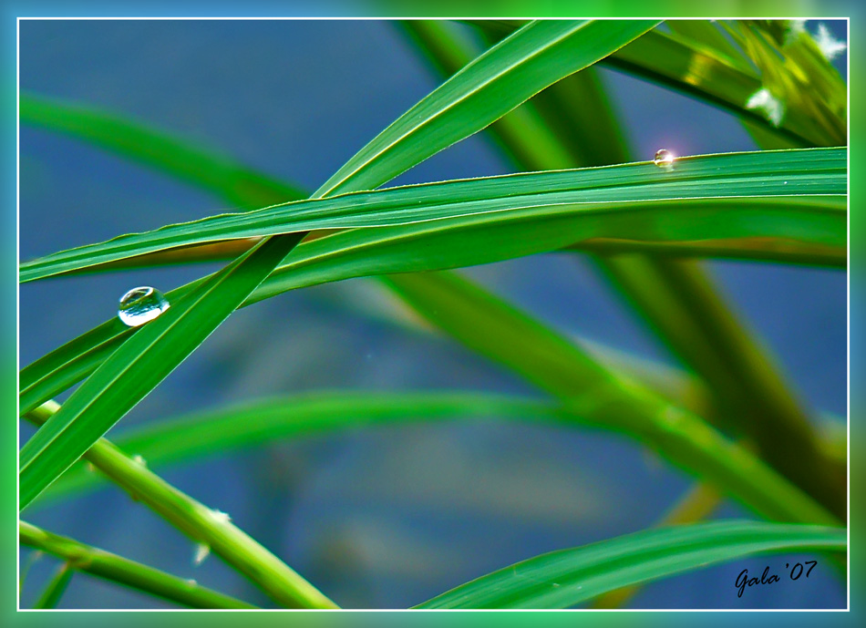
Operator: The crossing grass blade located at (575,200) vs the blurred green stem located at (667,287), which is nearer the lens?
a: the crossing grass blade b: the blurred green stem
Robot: a
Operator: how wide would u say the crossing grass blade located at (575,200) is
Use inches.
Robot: 0.2 inches
